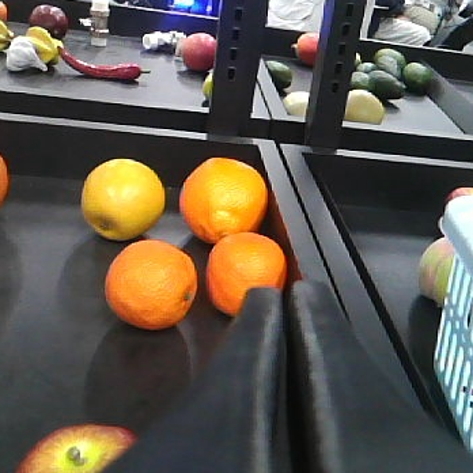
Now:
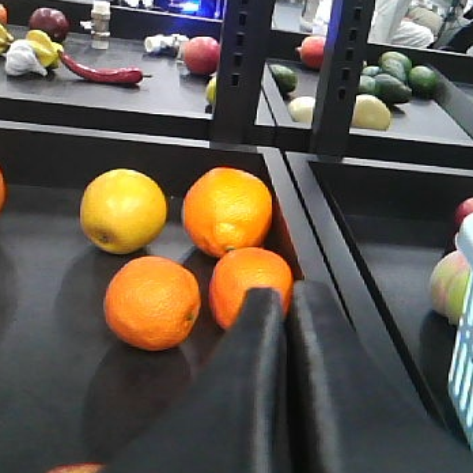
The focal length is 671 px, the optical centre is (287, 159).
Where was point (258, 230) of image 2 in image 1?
[254, 217]
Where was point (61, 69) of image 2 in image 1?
[61, 65]
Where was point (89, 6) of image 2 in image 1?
[87, 3]
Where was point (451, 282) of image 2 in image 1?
[439, 266]
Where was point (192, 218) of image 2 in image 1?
[189, 206]
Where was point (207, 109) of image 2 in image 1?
[204, 103]
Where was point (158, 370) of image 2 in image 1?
[156, 348]
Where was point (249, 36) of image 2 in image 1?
[245, 31]
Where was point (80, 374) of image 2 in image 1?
[82, 351]
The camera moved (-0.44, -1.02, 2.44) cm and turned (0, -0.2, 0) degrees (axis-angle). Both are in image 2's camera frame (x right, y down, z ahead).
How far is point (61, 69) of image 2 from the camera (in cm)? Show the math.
Same point in image 1: (61, 65)
Lens distortion: small
Without the rotation = (61, 65) rotated by (0, 0.2, 0) degrees = (64, 65)
Shift in y = 65 - 69 = -4 px, too small to triangulate
Depth ≈ 125.8 cm
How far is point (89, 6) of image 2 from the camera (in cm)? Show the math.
Same point in image 1: (87, 3)
Lens distortion: small
Without the rotation = (87, 3) rotated by (0, 0.2, 0) degrees = (90, 3)
Shift in y = 3 - 6 = -3 px, too small to triangulate
Depth ≈ 149.6 cm
